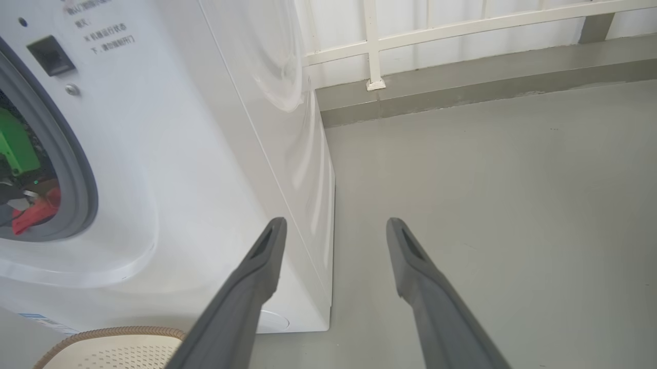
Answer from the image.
Input: Tell me the distance from the viewpoint to the white railing at pixel (370, 46). I need it in millimeters.
Output: 819
Input: Which is further off, the surface at (332, 35) or the surface at (485, 247)?
Output: surface at (332, 35)
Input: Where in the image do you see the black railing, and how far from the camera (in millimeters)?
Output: not in view
